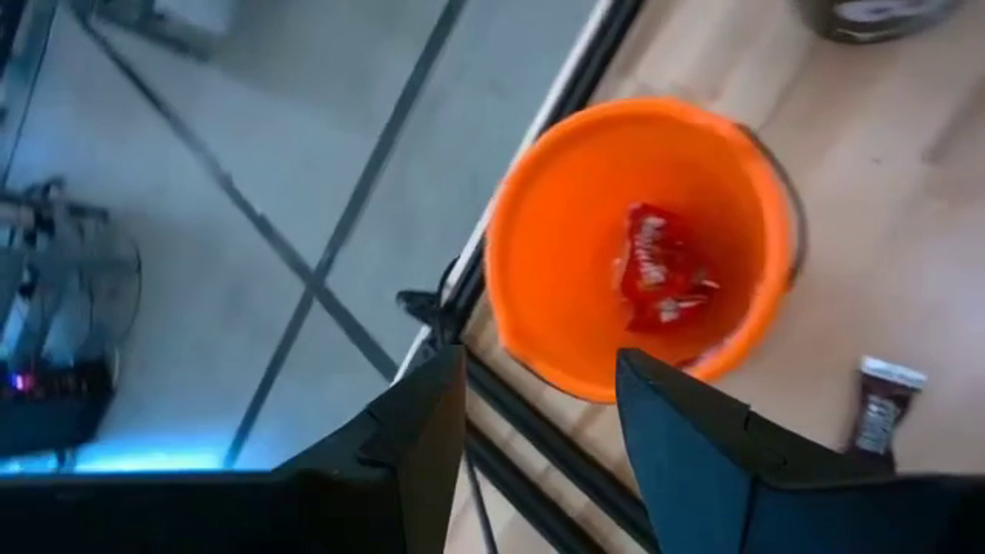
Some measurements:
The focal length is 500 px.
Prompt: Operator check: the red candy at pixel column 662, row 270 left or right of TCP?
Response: right

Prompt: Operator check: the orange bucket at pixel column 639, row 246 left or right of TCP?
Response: right

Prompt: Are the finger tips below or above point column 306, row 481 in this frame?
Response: above

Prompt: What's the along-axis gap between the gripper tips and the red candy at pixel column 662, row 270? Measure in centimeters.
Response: around 23.6 cm

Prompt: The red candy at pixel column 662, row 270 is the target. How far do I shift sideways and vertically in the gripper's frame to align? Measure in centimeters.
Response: 10.5 cm right; 5.6 cm down

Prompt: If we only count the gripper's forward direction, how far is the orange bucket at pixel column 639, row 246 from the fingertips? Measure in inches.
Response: around 10.0 in

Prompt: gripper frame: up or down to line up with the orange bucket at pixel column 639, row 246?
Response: down

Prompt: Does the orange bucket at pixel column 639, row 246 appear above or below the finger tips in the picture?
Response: above

